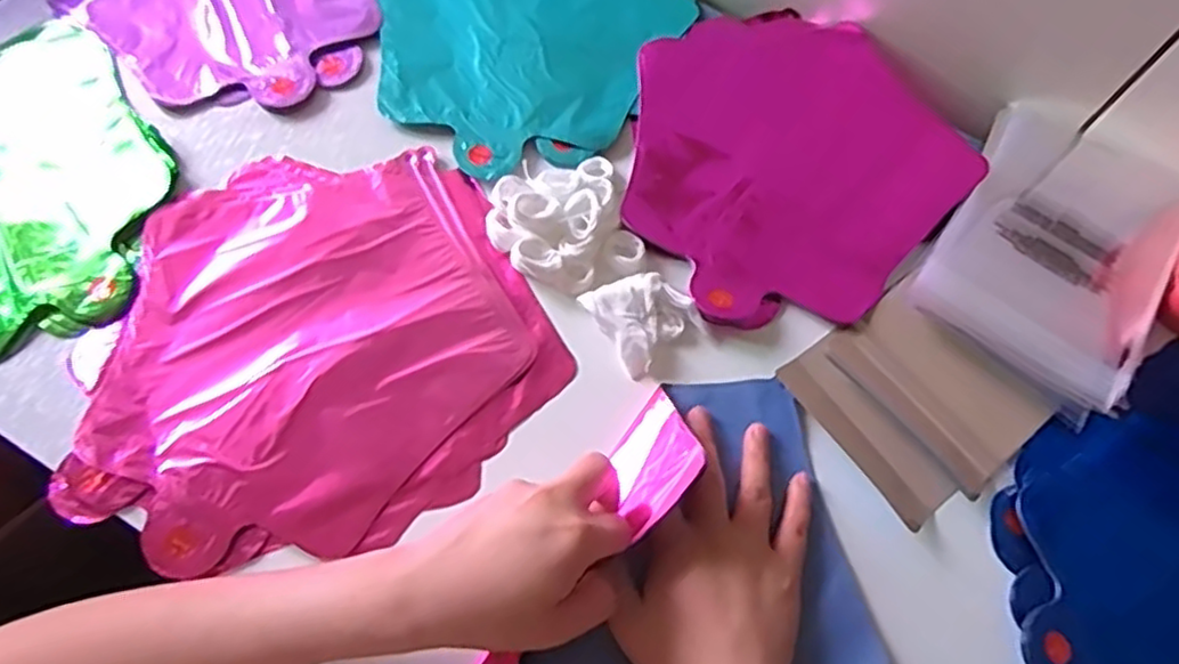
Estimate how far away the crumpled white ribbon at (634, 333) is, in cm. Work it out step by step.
Edge pixels: (585, 292), (644, 377)
Physical size ≈ 6.2 cm
Apparent size = √((644 - 585)² + (377 - 292)²) = 103 px
Focal length ≈ 750 px
Depth = focal length · physical size / apparent size = 750 · 6.2 / 103 = 45.1 cm
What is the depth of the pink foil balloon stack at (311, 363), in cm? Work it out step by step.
Edge pixels: (99, 373), (575, 369)
Physical size ≈ 27.6 cm
Apparent size = √((575 - 99)² + (373 - 369)²) = 476 px
Depth = focal length · physical size / apparent size = 750 · 27.6 / 476 = 43.5 cm
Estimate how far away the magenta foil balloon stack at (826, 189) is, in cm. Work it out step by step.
Edge pixels: (632, 168), (988, 168)
Physical size ≈ 23.7 cm
Apparent size = 988 - 632 = 356 px
Depth = focal length · physical size / apparent size = 750 · 23.7 / 356 = 49.9 cm
